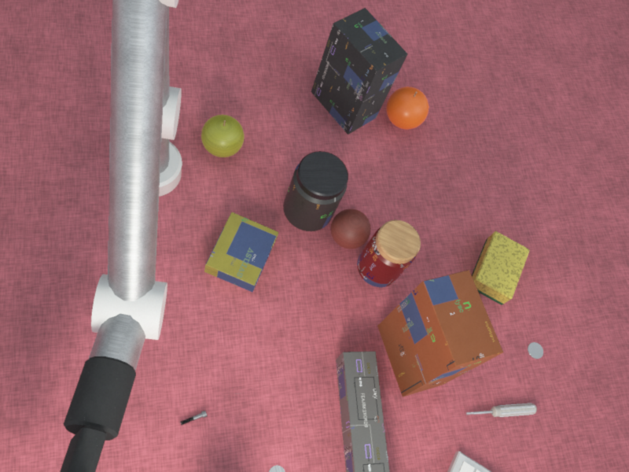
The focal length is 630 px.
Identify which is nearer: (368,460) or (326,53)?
(368,460)

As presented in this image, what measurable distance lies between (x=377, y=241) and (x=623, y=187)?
524 millimetres

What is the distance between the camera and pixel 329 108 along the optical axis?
1.02m

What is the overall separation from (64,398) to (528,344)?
0.64 metres

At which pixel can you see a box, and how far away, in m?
(438, 333), 0.721 m

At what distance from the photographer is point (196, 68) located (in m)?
1.01

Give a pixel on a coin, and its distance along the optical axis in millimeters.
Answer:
[535, 350], 925 millimeters

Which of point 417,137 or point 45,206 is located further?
point 417,137

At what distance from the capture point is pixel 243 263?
2.820 feet

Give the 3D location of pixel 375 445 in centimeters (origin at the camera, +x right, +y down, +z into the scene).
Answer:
(7.5, 25.8, 78.0)

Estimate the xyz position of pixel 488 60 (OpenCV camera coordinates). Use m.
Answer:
(0.316, -0.319, 1.151)

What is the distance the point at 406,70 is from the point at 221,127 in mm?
374

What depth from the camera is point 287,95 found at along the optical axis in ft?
3.37

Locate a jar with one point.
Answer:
(388, 253)

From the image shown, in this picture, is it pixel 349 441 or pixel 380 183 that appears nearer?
pixel 349 441

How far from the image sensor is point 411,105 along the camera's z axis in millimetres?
993

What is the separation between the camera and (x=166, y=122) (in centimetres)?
75.8

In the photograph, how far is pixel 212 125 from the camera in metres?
0.91

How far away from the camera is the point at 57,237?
2.790 feet

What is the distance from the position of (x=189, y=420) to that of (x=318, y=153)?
381mm
